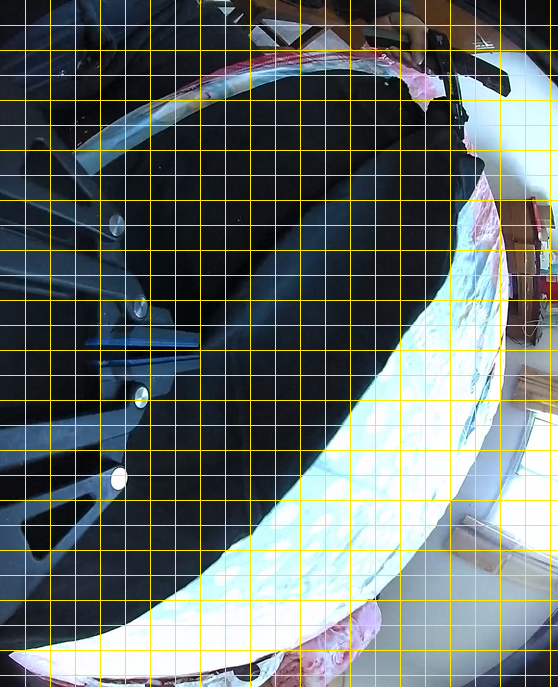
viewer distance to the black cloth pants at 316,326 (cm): 15.9
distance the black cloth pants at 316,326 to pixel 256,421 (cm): 6.7
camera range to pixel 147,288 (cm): 11.6
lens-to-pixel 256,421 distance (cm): 14.6
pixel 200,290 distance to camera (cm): 12.8
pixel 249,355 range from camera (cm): 14.4
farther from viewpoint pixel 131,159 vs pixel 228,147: pixel 228,147
